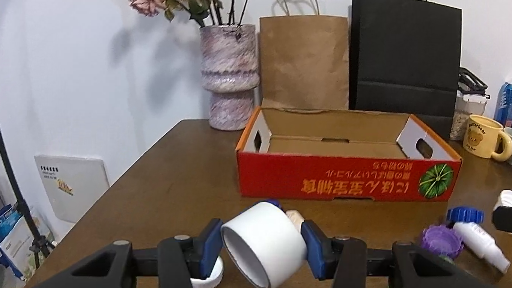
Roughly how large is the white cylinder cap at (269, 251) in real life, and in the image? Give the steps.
Physical size ≈ 4.0 cm
Endpoints: (243, 211), (287, 278)
Size in pixels = √((287 − 243)² + (278 − 211)²) = 80 px
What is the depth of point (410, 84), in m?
0.544
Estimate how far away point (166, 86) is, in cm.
73.4
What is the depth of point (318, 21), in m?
0.567
